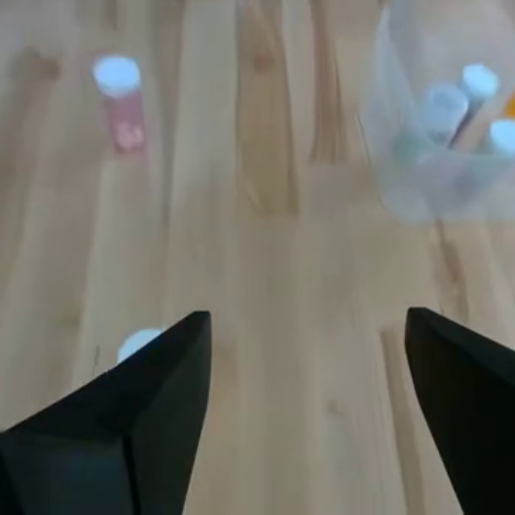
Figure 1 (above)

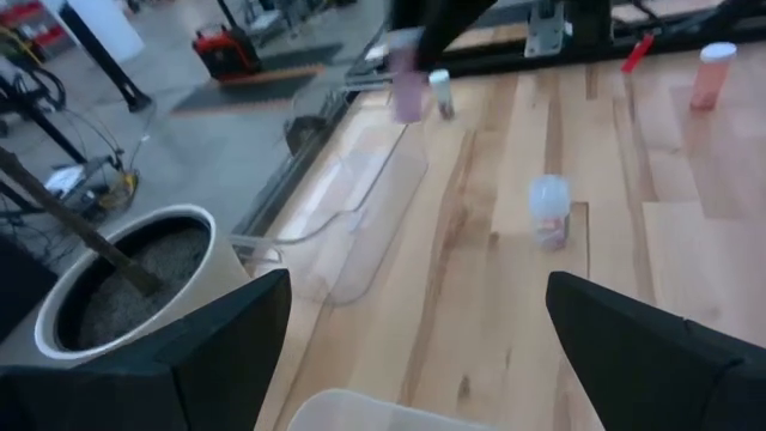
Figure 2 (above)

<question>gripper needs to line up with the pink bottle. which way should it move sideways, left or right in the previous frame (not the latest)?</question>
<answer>left</answer>
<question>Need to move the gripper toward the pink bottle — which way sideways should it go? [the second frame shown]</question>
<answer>right</answer>
